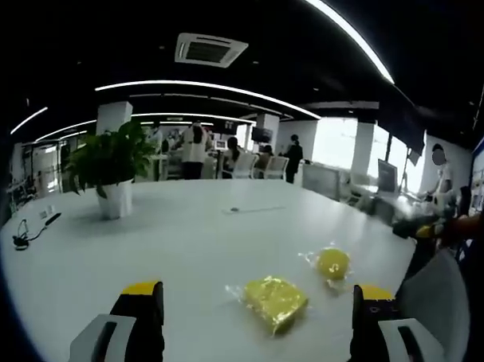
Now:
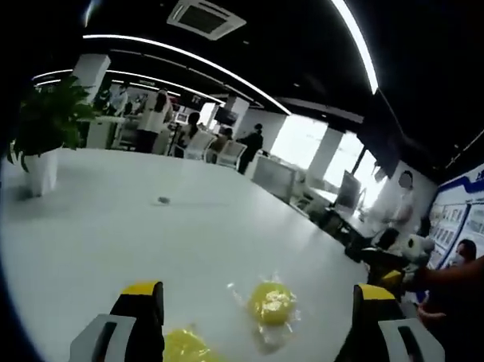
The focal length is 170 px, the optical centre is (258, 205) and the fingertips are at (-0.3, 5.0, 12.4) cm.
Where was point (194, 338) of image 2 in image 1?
[282, 281]
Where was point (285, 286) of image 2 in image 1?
[343, 250]
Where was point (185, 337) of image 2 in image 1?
[275, 281]
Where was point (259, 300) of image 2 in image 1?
[324, 261]
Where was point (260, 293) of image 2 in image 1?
[325, 256]
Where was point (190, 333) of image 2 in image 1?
[278, 280]
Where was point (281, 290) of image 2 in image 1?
[339, 252]
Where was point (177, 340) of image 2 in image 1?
[269, 283]
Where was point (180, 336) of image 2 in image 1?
[273, 281]
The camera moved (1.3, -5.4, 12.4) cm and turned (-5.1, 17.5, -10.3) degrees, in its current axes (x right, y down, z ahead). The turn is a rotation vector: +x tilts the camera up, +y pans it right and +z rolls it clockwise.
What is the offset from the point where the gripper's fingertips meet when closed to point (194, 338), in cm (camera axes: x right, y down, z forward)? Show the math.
In image 1: (282, 281)
Lens distortion: too large to triangulate
Estimated depth ≈ 14.7 cm
Right of the camera ≈ -7.9 cm
Down from the camera ≈ 16.3 cm
From the fingertips = (right, down, depth) - fingertips = (-7.9, 16.3, 14.7) - (-0.3, 5.0, 12.4) = (-7.6, 11.3, 2.3) cm
Is that point where the fingertips would close? no
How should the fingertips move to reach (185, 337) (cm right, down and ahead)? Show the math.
In image 1: (275, 281)
Lens distortion: too large to triangulate
Estimated depth ≈ 14.3 cm
Right of the camera ≈ -8.9 cm
Down from the camera ≈ 16.1 cm
From the fingertips = (right, down, depth) - fingertips = (-8.9, 16.1, 14.3) - (-0.3, 5.0, 12.4) = (-8.6, 11.1, 1.9) cm
Is that point where the fingertips would close? no
